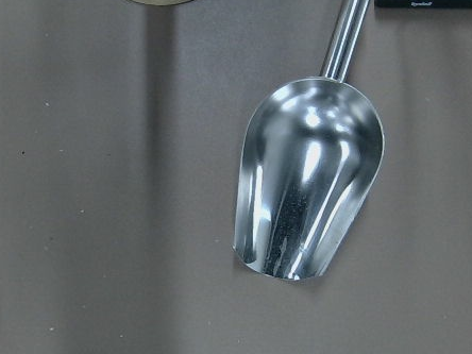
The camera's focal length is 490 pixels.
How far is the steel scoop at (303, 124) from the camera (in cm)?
34.0
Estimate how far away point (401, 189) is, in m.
0.38
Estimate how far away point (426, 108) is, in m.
0.38
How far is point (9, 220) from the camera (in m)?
0.40
